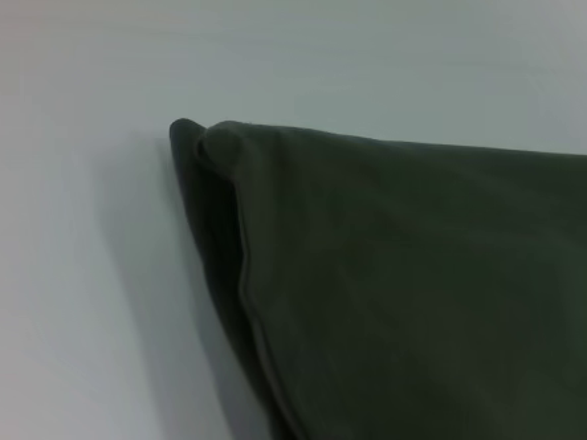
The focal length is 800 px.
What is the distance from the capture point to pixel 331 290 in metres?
0.292

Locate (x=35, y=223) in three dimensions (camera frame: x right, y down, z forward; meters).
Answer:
(-0.085, 0.001, 0.264)

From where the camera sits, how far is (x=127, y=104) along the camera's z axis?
32.8 centimetres

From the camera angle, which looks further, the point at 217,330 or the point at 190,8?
the point at 190,8

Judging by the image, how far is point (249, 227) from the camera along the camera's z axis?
11.65 inches

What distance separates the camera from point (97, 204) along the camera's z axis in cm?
28.1

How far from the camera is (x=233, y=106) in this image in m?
0.353

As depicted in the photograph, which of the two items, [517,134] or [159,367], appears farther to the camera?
[517,134]

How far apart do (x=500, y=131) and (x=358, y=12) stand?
109mm

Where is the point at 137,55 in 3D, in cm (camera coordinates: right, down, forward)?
(-6.8, -7.2, 35.5)

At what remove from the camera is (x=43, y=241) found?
0.851 ft

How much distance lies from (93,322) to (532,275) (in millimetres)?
187

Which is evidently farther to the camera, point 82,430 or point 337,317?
point 337,317

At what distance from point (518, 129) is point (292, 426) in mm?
247

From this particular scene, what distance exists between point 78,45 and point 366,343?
0.177m

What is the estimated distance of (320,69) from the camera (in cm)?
40.2

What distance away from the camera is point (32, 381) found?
0.728 feet
